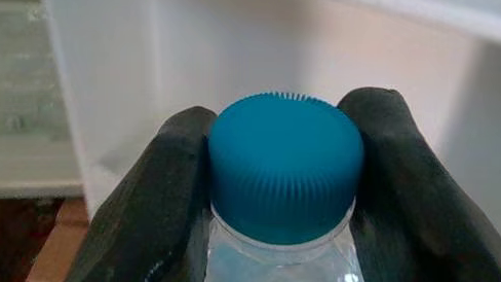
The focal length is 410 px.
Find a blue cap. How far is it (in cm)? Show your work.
Position in the image: (286, 151)
Endpoints: (285, 94), (285, 244)
Size in the image = 244 - 94 = 150 px
True size ~ 2.9 cm
Depth = focal length * true size / size in the image = 410 * 2.9 / 150 = 7.9 cm
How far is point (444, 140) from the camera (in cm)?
23.7
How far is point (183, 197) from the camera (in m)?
0.06
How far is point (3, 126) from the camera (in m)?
0.61
